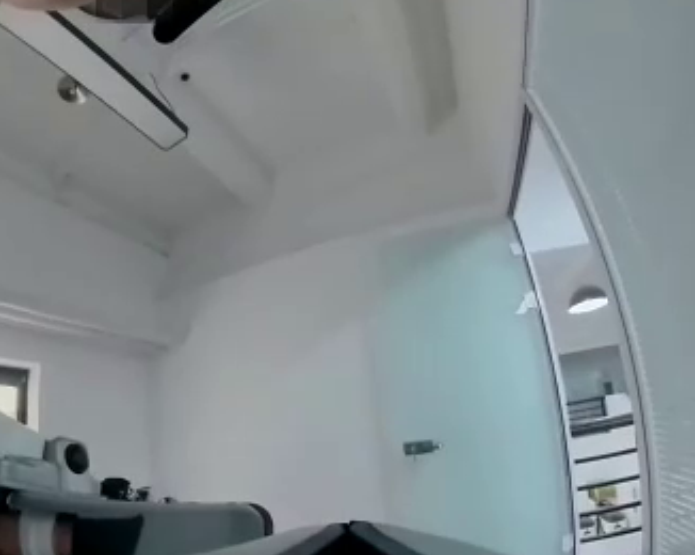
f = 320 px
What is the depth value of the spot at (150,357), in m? 2.478 metres
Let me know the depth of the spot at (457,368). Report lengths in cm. 171.7 centimetres
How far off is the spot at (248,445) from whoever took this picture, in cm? 190.7 centimetres
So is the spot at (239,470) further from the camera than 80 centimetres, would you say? yes
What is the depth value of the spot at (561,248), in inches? 70.6 inches
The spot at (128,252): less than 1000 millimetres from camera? no
